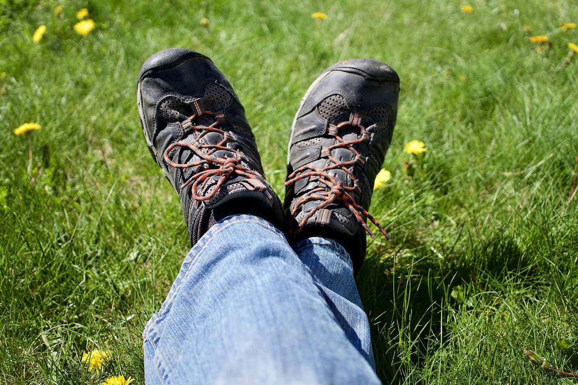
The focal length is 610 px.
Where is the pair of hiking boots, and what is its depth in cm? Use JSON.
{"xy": [232, 155], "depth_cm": 68.9}
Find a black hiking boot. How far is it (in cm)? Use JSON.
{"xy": [340, 152], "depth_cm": 73.6}
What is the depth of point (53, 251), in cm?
70.5
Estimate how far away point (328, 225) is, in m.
0.635
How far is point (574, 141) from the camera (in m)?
0.796
